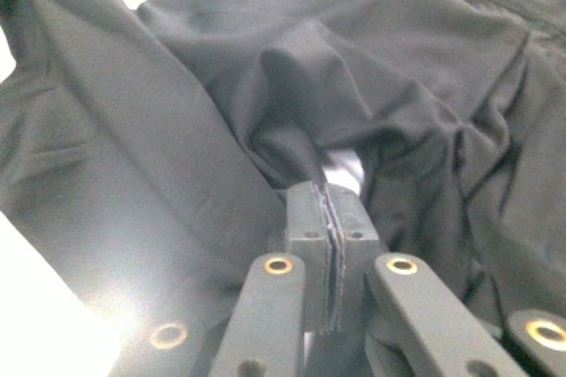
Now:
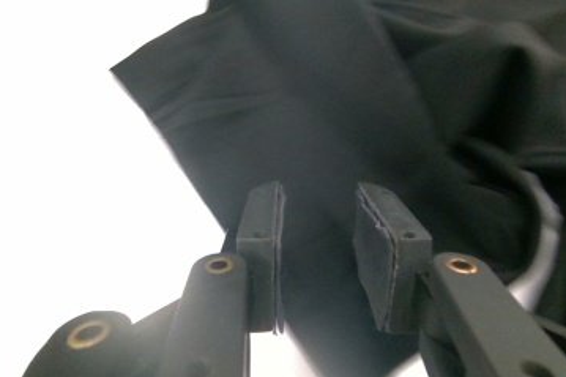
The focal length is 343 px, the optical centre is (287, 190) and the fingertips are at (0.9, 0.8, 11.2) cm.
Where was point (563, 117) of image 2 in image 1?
[351, 97]
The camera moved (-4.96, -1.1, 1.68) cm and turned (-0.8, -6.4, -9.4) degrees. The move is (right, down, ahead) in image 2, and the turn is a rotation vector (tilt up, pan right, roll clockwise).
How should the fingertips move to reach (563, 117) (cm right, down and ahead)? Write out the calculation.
Match in image 1: (351, 97)
Lens distortion: small
Without the rotation = (351, 97) rotated by (0.8, 6.4, 9.4) degrees = (407, 104)
Disparity in x = 407 - 563 = -156 px
Pixels from centre = 407 - 287 = 120 px
Depth = (focal length · move right - pixels from centre · move ahead) / disparity = (343 · (-4.96) - 120 · 1.68) / (-156) = (-1701.28 - 201.6) / (-156) = -1902.88 / (-156) = 12.2 cm
Right of the camera = (x - centre x) · depth / focal length = (563 - 287) · 12.2 / 343 = 9.8 cm
Down from the camera = (y - centre y) · depth / focal length = (117 - 190) · 12.2 / 343 = -2.6 cm
Offset = (right, down, depth) - fingertips = (9.8, -2.6, 12.2) - (0.9, 0.8, 11.2) = (8.9, -3.4, 1.0) cm
Is that point where the fingertips would close? no
